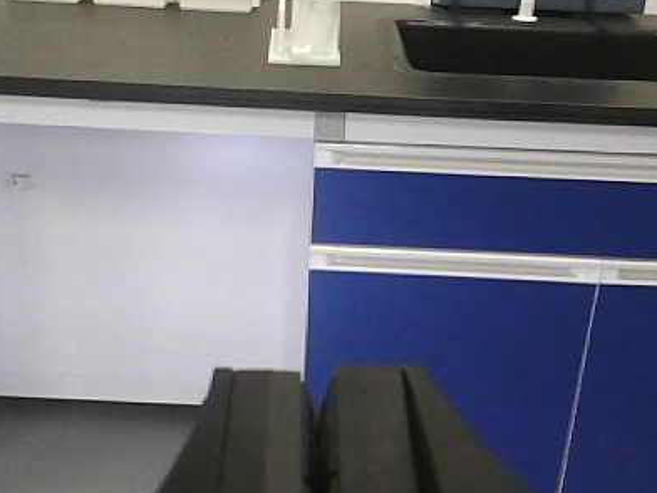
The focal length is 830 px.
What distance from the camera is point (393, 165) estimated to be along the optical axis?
3.450ft

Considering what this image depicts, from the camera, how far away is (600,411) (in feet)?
3.893

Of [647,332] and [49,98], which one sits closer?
[49,98]

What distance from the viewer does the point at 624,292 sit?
111.7cm

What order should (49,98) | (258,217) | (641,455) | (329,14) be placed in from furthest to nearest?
(258,217)
(641,455)
(329,14)
(49,98)

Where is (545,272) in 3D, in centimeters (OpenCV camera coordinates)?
(28.7, 3.4, 111.0)

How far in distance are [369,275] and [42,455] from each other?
2.429ft

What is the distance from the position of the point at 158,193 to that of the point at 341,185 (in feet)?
1.607

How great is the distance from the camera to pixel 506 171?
1054 millimetres

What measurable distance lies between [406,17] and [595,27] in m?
0.343

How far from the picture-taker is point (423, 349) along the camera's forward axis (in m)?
1.155

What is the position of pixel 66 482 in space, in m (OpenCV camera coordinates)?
(-0.441, 0.395, 1.415)

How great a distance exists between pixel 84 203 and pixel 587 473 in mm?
924

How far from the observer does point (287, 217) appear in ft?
4.774

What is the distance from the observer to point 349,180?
1.062 meters

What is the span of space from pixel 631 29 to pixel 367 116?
0.740 metres

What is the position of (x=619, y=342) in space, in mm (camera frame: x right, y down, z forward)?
(393, 130, 1145)

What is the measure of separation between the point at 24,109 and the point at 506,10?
960mm

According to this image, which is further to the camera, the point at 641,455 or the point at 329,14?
the point at 641,455

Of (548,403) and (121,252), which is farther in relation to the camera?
(121,252)

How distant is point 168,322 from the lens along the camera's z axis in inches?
60.81

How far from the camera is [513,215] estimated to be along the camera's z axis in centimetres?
107.9

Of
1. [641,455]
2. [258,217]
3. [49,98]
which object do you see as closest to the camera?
[49,98]
